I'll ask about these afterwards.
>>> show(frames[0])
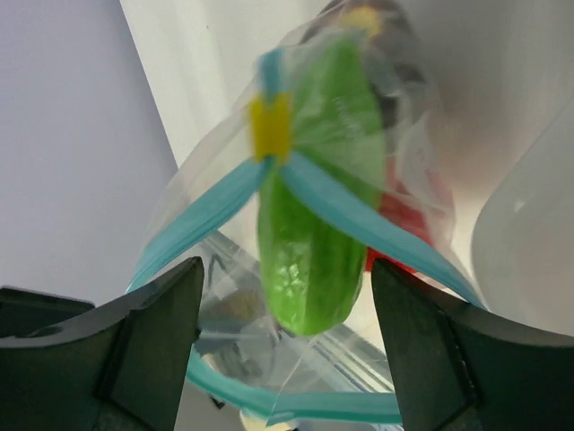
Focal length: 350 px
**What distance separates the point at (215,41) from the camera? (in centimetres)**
38.6 centimeters

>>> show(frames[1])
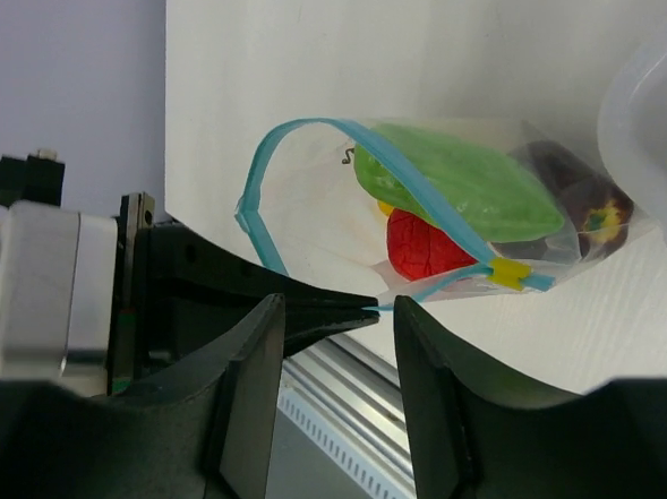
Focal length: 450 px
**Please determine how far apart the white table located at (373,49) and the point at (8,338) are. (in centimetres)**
36.6 centimeters

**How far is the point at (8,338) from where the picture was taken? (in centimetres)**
13.1 centimeters

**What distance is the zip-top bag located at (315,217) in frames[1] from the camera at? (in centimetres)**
49.4 centimeters

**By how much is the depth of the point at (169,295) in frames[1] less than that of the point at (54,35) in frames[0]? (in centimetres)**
42.8 centimeters

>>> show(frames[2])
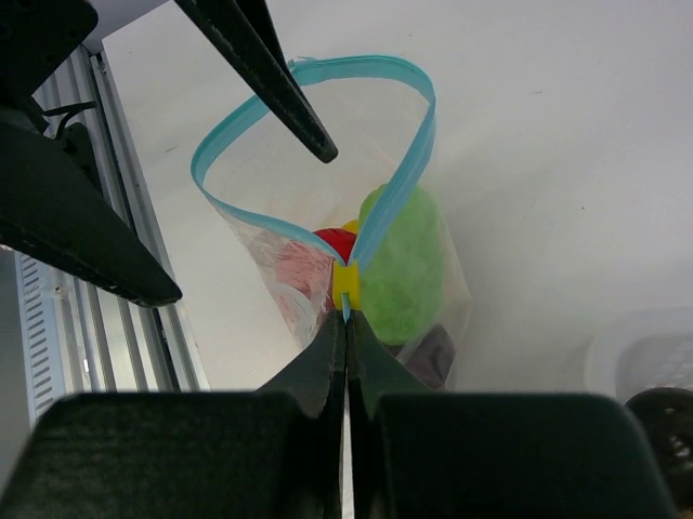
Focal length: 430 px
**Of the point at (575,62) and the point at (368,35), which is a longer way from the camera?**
the point at (368,35)

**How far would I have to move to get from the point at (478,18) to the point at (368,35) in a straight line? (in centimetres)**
12.1 centimeters

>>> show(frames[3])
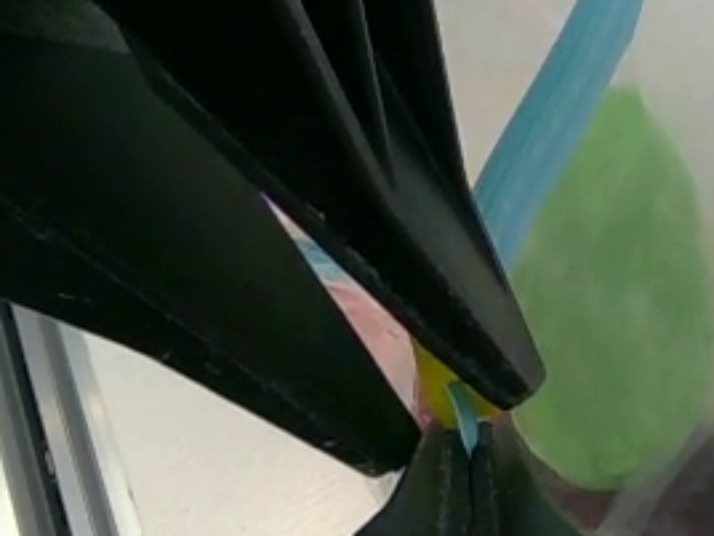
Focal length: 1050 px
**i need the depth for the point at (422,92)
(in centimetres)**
13.7 centimeters

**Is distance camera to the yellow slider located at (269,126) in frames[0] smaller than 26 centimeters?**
yes

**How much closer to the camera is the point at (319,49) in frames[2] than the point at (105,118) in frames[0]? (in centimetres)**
17.8 centimeters

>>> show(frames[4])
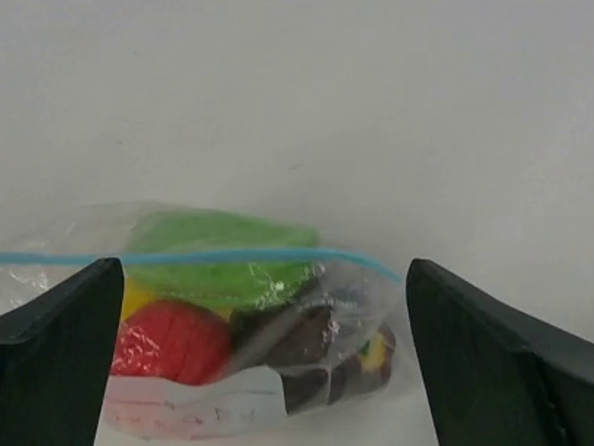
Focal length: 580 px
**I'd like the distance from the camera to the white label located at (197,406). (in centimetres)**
25.7 centimeters

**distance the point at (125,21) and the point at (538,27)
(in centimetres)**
37.4 centimeters

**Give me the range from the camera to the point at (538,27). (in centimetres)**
42.4 centimeters

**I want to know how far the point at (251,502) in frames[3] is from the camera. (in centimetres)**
37.1 centimeters

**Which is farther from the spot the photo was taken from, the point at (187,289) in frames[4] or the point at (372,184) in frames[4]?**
the point at (372,184) in frames[4]

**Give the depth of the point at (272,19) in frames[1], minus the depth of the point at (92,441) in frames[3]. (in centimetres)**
9.1 centimeters

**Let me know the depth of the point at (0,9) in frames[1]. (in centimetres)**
59.2 centimeters

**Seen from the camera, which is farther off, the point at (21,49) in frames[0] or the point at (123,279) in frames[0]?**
the point at (123,279) in frames[0]

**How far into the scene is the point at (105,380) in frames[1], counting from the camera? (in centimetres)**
14.9 centimeters

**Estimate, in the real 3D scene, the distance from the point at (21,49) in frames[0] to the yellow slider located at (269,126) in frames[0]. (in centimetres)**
67.7 centimeters

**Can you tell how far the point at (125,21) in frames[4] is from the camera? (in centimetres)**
55.3 centimeters

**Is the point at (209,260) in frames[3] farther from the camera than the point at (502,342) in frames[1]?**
no

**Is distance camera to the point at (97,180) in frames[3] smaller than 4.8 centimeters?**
no

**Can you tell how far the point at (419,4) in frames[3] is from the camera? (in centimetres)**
13.7 centimeters

